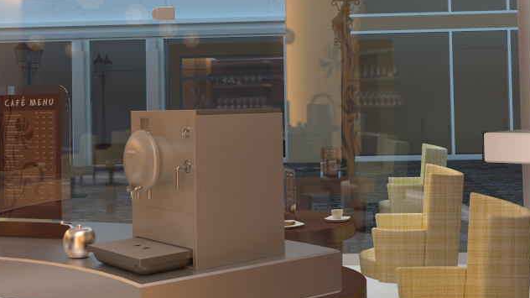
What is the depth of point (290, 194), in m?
4.966
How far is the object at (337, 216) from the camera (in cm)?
488.1
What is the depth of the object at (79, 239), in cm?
175.0
